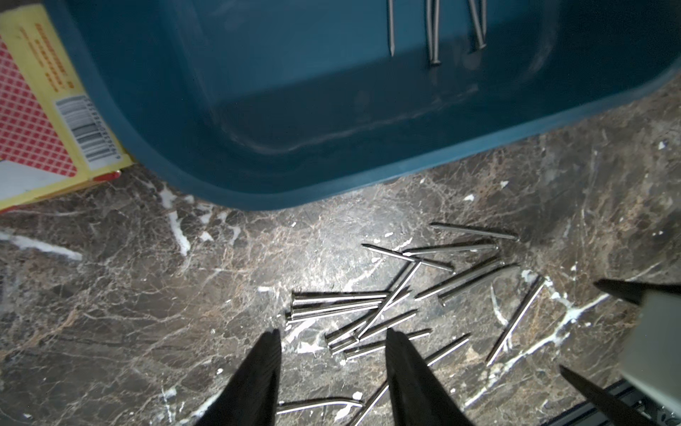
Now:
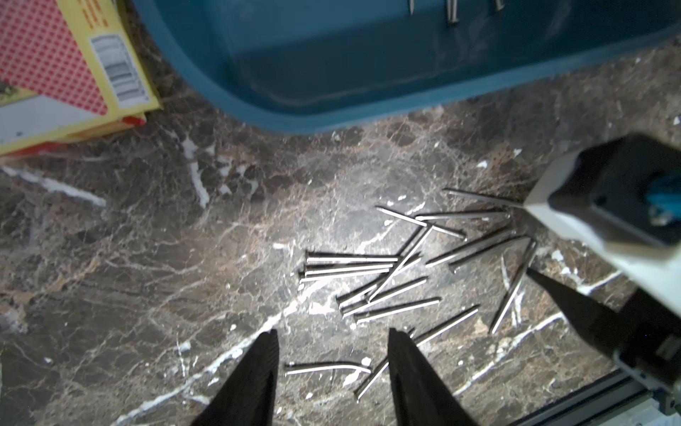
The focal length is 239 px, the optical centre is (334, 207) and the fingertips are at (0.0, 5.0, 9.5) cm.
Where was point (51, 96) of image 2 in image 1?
[16, 161]
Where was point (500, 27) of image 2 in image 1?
[482, 65]
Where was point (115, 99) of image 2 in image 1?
[84, 160]
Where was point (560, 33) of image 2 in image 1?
[543, 69]
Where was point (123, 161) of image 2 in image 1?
[98, 214]
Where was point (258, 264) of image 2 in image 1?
[243, 308]
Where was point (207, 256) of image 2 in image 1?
[190, 303]
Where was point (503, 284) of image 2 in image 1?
[493, 312]
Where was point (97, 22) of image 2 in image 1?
[62, 84]
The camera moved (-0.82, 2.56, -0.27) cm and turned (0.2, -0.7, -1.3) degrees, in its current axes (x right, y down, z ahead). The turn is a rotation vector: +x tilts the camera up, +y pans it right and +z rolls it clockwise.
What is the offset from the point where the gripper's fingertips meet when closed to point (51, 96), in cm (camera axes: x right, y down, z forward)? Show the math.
In image 1: (16, 161)
Lens distortion: small, but non-square pixels can throw off triangulation
Estimated depth ≈ 10.9 cm
Right of the camera ≈ -12.9 cm
Down from the camera ≈ -4.7 cm
Offset = (right, down, depth) − fingertips = (-12.9, -4.7, 10.9) − (0.0, 5.0, 9.5) = (-12.9, -9.7, 1.4) cm
Between the fingers? no
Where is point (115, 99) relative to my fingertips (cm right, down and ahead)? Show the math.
In image 1: (84, 160)
Lens distortion: small
Corrected for the turn = (84, 160) rotated by (-0.2, 0.7, 1.3) degrees = (91, 156)
Disparity in y = 156 − 99 = 57 px
Pixels from centre = 156 − 207 = -51 px
Depth = (focal length × move down − pixels from centre × move ahead) ÷ disparity = (239 × 2.56 − (-51) × (-0.27)) ÷ 57 = (611.84 − 13.77) ÷ 57 = 598.07 ÷ 57 = 10.5 cm
Right of the camera ≈ -9.6 cm
Down from the camera ≈ -4.4 cm
Offset = (right, down, depth) − fingertips = (-9.6, -4.4, 10.5) − (0.0, 5.0, 9.5) = (-9.6, -9.4, 1.0) cm
Between the fingers? no
